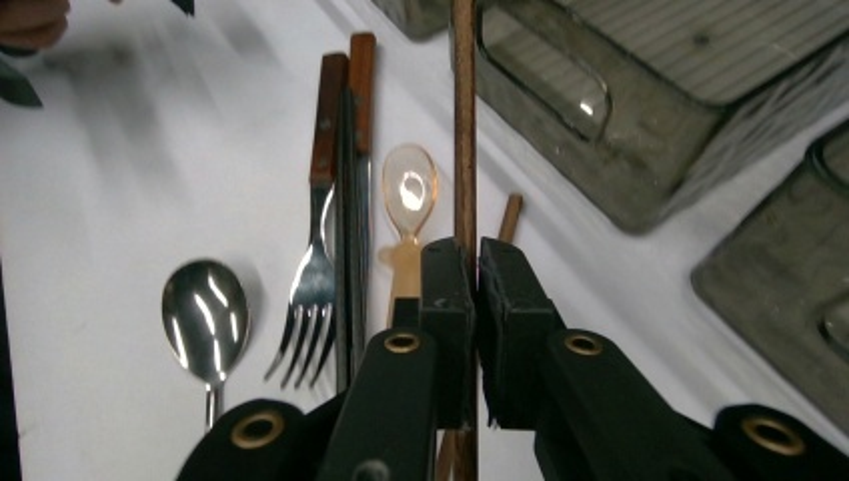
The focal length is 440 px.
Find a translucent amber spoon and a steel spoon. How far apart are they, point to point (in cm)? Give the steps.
Translucent amber spoon: at (411, 179), depth ≈ 22.2 cm
Steel spoon: at (205, 301), depth ≈ 18.2 cm
Difference across the image ≈ 10.2 cm
Depth difference = 22.2 - 18.2 = 4.0 cm
Distance = √(difference across the image² + depth difference²) = √(10.2² + 4.0²) = 11.0 cm
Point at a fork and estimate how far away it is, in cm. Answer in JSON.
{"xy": [311, 313], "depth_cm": 18.9}
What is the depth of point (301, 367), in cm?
17.9
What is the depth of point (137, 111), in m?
0.273
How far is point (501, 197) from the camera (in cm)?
21.2
